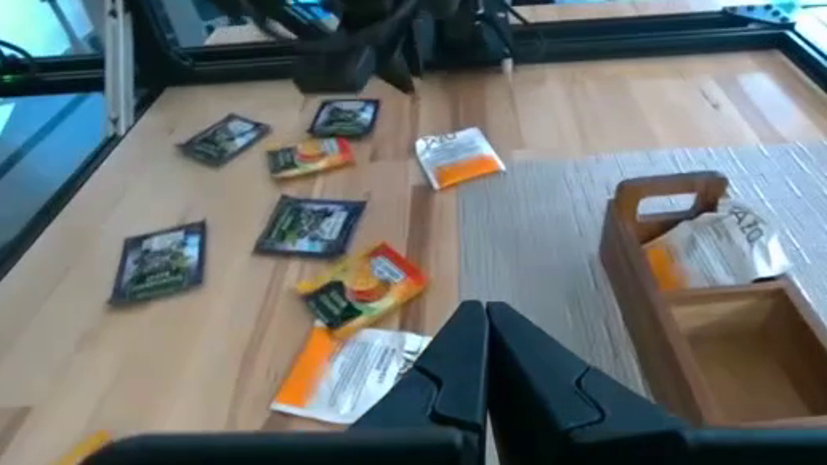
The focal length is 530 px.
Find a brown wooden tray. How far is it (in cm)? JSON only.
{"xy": [747, 367], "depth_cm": 29.0}
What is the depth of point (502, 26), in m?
0.597
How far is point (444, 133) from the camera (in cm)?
50.5
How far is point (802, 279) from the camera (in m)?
0.343
